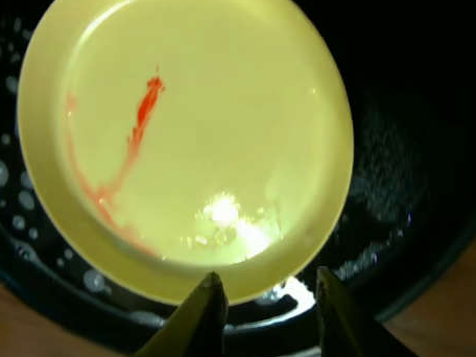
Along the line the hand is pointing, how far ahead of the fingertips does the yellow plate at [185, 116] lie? approx. 10.7 cm
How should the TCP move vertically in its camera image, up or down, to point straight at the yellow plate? up
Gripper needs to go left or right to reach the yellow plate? left
